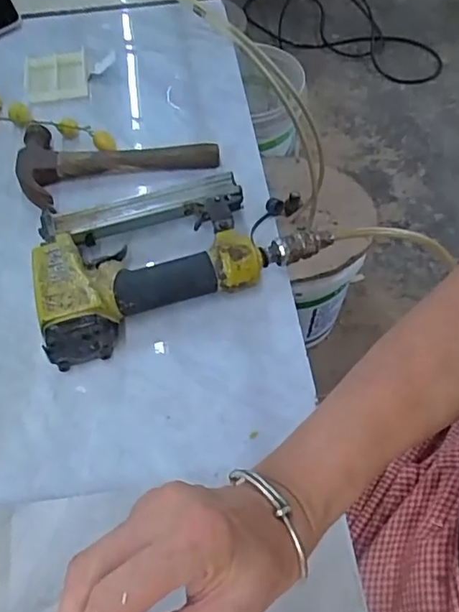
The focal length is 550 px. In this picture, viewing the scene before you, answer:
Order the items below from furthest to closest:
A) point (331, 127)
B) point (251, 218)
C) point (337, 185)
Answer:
point (331, 127) → point (337, 185) → point (251, 218)

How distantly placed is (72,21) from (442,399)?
2.139 ft

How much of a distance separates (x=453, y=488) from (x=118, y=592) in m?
0.24

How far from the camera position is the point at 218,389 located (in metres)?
0.41

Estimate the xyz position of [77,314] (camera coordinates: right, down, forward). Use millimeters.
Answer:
(-108, 6, 387)

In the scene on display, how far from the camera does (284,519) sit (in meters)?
0.25

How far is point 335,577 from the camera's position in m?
0.32

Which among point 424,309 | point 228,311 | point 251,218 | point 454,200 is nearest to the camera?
point 424,309

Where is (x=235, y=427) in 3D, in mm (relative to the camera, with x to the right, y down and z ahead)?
(4, 86, 385)

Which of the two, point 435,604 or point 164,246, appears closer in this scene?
point 435,604

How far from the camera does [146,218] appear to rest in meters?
0.47

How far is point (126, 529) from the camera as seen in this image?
8.71 inches

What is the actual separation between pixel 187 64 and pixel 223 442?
458 mm

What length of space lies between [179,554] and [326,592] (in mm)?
149

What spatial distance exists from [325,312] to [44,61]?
2.231 feet

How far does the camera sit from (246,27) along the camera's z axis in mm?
1849

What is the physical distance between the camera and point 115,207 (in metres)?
0.47

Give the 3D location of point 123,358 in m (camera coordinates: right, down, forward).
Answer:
(-0.081, 0.040, 0.420)

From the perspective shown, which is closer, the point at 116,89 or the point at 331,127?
the point at 116,89

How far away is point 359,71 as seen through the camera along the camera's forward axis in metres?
1.81

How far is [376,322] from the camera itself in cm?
124.4

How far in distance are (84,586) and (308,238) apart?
31.5 cm

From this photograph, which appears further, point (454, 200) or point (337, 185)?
point (454, 200)
